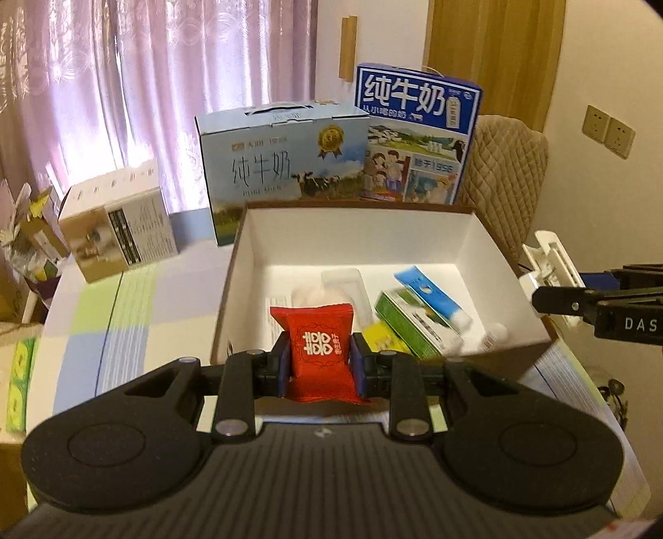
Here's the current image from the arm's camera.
> hey which is further back, the open white box @ (x=352, y=241) or the red packet @ (x=321, y=353)
open white box
> Please tell me the depth of the white hair clip @ (x=551, y=257) as seen from the camera. Answer in mm.
186
> What is the distance between the camera and the desk @ (x=124, y=299) in mm?
403
> How far is pixel (x=567, y=151) from where the picture was taken in mm?
652
> How far away from the viewer does pixel (x=333, y=208) sit in mm?
412
